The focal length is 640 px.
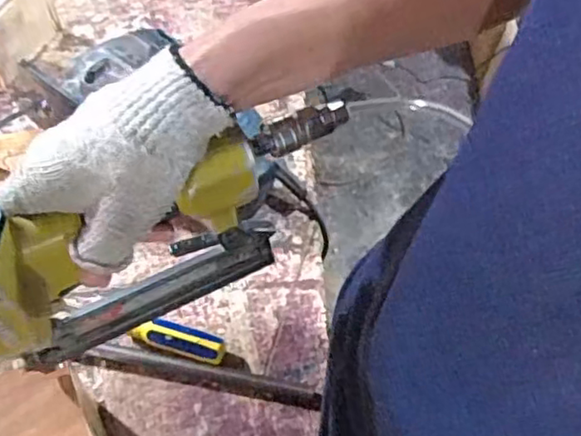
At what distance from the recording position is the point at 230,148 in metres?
0.38

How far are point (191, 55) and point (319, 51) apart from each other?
0.242 feet

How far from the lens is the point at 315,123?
0.41 m

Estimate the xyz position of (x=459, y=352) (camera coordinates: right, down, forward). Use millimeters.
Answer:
(84, 67, 311)

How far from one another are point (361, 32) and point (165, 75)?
11.9 cm

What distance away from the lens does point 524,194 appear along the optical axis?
0.27 metres

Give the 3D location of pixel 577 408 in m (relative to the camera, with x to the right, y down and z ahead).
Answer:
(0.124, 0.083, 0.269)

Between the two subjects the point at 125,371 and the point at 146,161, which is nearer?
the point at 146,161

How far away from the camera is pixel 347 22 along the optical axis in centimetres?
36.6

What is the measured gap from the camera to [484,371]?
0.991ft

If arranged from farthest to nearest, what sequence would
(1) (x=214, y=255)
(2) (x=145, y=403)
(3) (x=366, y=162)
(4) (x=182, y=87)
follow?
(3) (x=366, y=162), (2) (x=145, y=403), (1) (x=214, y=255), (4) (x=182, y=87)

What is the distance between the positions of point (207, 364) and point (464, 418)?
323 millimetres

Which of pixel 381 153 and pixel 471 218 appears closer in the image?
pixel 471 218

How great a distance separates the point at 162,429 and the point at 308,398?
13.7 centimetres

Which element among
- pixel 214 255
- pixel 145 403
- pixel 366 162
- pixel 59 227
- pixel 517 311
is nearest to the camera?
pixel 517 311

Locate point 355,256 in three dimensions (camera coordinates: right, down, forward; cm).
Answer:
(15.4, 9.4, 151.2)

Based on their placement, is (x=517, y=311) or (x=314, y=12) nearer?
(x=517, y=311)

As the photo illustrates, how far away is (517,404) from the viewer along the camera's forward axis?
0.29m

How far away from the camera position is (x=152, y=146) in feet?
1.08

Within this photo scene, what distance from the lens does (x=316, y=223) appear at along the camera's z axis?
0.69 meters

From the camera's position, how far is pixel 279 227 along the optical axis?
68.3cm

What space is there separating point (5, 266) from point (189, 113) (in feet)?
0.43

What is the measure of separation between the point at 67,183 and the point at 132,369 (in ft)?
1.00
